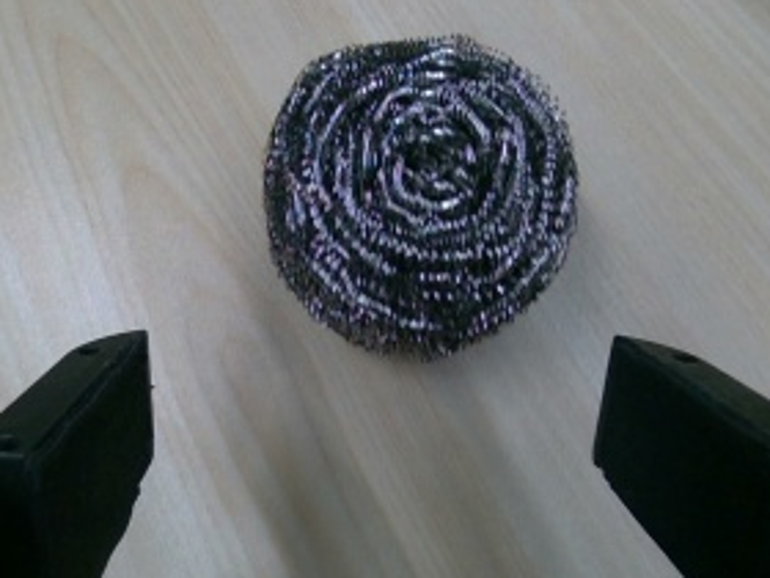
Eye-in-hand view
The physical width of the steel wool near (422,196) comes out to 0.06 metres.
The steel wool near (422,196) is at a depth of 0.11 metres.
